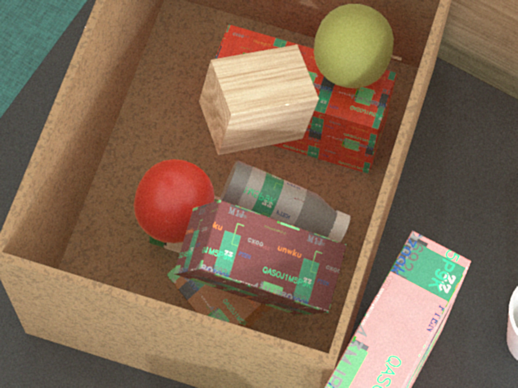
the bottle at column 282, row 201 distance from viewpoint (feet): 4.6
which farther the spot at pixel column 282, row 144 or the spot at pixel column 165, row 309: spot at pixel column 282, row 144
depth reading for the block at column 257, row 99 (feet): 4.5
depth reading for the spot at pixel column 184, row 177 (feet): 4.5
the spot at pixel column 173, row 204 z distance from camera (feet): 4.5
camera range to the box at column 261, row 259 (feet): 4.3
